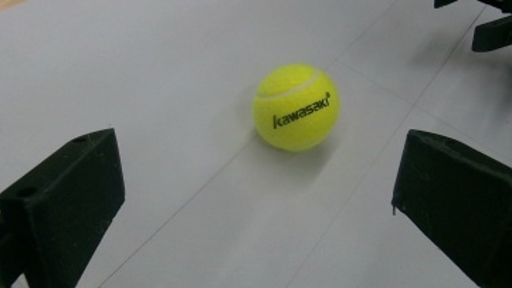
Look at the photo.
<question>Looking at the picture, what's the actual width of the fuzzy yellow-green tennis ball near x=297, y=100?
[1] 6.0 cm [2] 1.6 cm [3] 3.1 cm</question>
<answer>[1]</answer>
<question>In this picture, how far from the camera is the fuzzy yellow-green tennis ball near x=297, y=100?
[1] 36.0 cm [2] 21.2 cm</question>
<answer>[2]</answer>
